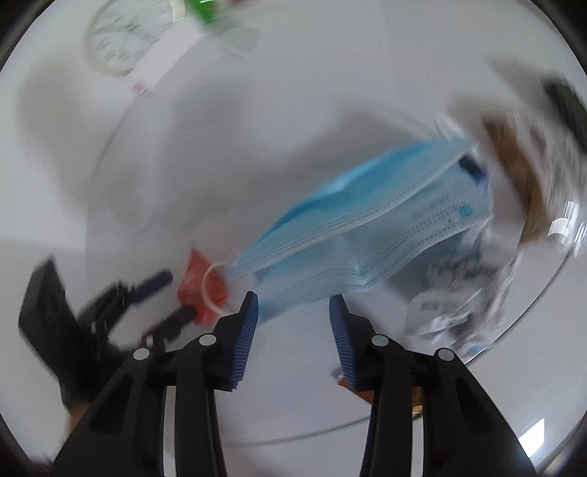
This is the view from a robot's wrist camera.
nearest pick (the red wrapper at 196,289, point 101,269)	The red wrapper at 196,289.
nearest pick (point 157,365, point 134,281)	Point 157,365.
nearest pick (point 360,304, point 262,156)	Point 360,304.
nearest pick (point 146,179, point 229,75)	Point 229,75.
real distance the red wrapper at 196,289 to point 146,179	22.1cm.
